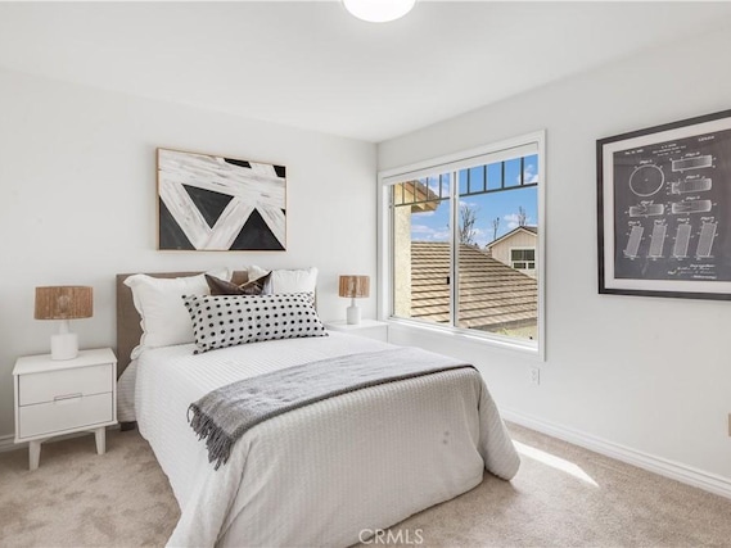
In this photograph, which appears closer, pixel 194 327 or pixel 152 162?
pixel 194 327

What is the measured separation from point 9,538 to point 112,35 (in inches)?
93.2

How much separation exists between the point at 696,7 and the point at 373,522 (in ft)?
8.91

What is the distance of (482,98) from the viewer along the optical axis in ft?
10.2

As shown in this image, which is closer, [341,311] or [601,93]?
[601,93]

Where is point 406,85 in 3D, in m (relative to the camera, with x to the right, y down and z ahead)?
(0.27, -1.24, 2.88)

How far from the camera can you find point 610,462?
8.15 feet

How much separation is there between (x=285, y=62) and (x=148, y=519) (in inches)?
96.4

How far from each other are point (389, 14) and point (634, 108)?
1527 millimetres

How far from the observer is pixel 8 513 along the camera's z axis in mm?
2059

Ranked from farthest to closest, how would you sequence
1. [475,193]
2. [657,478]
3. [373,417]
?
[475,193], [657,478], [373,417]

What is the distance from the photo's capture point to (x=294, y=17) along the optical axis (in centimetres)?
210

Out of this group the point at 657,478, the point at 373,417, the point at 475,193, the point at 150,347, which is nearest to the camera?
the point at 373,417

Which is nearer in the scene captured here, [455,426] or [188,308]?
[455,426]

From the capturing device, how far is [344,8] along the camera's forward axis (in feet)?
6.57

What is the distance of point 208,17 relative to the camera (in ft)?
6.93

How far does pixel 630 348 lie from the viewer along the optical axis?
2477 mm

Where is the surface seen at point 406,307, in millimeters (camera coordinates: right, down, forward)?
(405, 325, 4261)

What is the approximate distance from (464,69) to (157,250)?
2.44 metres

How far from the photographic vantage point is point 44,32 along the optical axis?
7.48ft

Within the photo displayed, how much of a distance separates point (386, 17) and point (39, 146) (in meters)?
2.33

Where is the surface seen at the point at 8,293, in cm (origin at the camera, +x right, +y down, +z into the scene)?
(-217, 12, 275)

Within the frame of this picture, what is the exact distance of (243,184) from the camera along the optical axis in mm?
3569
